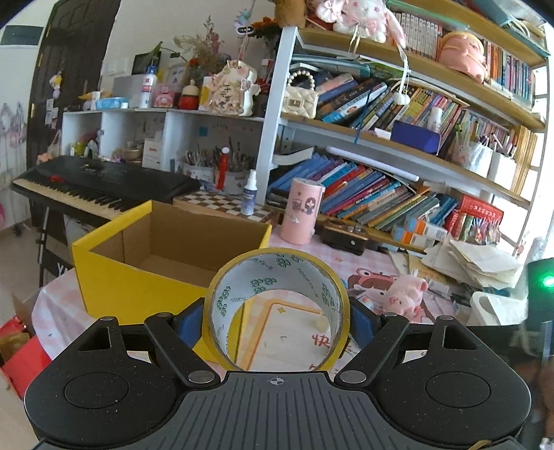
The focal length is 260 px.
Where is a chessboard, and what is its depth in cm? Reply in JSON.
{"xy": [220, 205], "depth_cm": 68.0}
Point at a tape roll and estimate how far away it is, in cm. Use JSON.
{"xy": [255, 272], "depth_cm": 15.3}
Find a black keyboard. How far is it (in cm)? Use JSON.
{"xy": [91, 191], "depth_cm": 67.7}
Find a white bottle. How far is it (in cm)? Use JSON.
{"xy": [147, 96], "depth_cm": 79.5}
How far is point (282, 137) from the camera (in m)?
0.922
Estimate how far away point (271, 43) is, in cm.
74.3
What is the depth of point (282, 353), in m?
0.324
